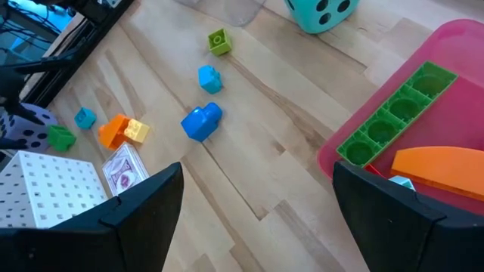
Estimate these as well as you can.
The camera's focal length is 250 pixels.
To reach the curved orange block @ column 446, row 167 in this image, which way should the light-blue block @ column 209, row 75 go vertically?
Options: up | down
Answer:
down
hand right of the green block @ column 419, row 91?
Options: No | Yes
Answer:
No
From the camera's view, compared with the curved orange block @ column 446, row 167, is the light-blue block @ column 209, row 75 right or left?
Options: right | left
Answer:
left
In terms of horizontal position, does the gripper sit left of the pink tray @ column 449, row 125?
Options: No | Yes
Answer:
Yes
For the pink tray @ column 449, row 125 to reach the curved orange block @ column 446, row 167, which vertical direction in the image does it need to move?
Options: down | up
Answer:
down
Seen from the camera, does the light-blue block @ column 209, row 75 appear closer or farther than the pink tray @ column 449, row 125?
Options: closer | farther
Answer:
farther
